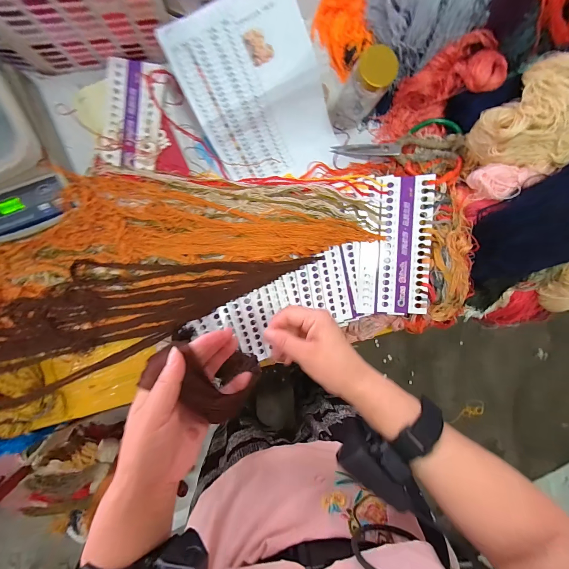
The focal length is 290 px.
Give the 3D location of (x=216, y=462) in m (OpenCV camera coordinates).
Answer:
(-0.112, 0.292, 0.479)

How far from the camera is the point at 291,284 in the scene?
52.8 centimetres

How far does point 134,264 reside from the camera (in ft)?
1.668

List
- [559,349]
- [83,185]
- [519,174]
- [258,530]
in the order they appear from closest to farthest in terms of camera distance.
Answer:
[258,530] → [519,174] → [83,185] → [559,349]

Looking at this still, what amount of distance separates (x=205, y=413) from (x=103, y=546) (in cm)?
10.8

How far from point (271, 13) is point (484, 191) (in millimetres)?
414

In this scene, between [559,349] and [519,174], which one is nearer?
[519,174]

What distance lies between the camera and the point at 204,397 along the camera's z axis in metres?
0.255

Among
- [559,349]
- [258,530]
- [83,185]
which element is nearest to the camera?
[258,530]

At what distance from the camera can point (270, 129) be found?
0.510 meters

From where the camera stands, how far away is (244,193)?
0.514 meters

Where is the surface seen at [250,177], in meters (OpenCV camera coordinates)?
(-0.063, -0.195, 0.534)

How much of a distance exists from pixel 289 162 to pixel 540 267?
45.9cm

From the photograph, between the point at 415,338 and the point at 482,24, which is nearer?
the point at 482,24

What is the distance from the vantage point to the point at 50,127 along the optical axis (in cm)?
48.8

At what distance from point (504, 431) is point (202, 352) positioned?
1.533m

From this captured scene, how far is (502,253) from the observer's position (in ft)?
1.557

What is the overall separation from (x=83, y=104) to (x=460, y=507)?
0.730 metres

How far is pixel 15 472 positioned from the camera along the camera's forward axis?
1017 millimetres

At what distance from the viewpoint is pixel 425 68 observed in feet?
1.558

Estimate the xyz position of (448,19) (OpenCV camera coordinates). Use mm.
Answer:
(242, -392, 431)

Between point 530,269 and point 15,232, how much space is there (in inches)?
34.24

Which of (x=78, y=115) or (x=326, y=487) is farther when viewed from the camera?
(x=78, y=115)
